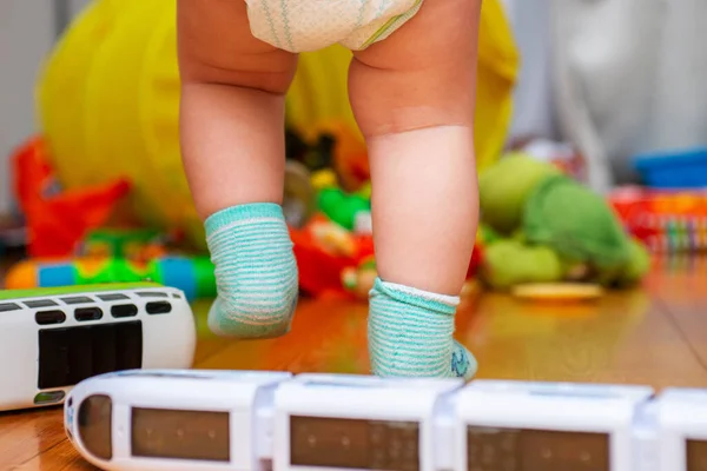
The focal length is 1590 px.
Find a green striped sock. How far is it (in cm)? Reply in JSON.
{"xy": [252, 271], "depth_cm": 113.3}
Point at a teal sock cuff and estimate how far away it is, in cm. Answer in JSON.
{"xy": [417, 297], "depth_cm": 108.2}
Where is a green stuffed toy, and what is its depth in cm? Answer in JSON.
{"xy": [552, 230], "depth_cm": 183.2}
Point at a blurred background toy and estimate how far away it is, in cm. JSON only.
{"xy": [118, 273], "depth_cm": 165.3}
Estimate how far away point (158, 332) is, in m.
1.165
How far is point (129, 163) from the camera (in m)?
1.944
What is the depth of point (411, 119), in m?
1.106
